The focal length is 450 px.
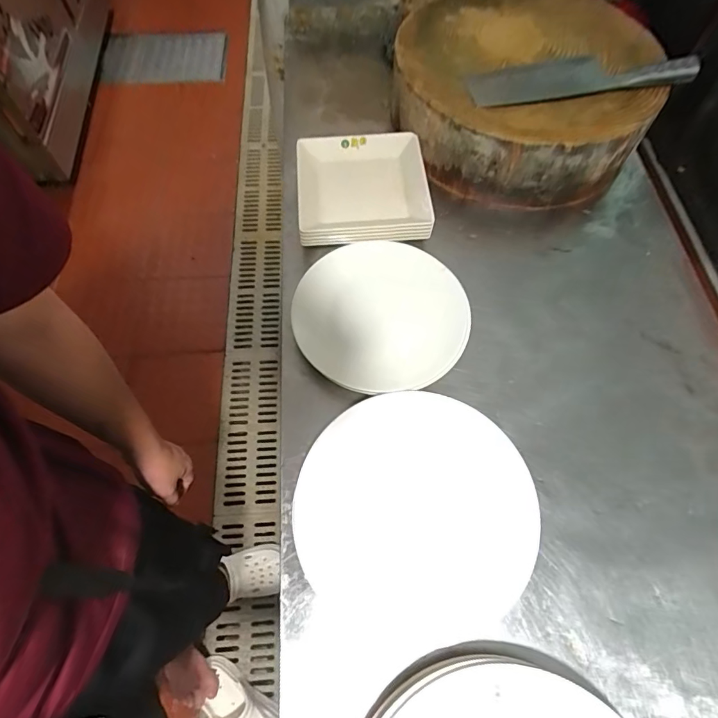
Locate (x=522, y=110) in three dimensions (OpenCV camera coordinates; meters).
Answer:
(0.240, -0.366, 0.659)

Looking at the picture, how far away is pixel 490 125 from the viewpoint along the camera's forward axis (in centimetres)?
63.1

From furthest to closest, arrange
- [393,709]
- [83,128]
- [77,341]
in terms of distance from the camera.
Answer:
[83,128] > [77,341] > [393,709]

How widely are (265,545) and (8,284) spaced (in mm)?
1091

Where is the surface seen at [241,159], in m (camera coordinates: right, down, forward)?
(-0.547, -0.926, 2.079)

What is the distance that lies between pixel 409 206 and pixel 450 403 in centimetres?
30.0

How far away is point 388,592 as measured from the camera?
18.44 inches

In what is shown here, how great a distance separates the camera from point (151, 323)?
1.689 m

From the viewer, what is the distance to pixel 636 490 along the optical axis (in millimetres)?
510

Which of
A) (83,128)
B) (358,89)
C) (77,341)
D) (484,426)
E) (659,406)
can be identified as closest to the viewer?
(77,341)

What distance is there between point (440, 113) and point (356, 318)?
0.325 meters

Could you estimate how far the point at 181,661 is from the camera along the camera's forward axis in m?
1.057

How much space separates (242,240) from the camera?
1781mm

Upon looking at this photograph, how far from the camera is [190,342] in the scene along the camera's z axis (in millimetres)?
1585

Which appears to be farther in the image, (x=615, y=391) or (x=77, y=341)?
(x=615, y=391)

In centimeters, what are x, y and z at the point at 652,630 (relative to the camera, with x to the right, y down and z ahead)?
(29.6, 27.4, 45.1)

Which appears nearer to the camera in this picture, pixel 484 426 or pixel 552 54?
pixel 484 426

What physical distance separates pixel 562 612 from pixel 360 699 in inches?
8.68

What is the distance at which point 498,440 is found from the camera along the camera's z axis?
0.489 metres

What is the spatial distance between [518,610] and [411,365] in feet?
0.935

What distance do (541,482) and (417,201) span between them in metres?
0.409

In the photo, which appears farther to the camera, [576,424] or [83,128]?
[83,128]

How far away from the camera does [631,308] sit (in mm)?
608
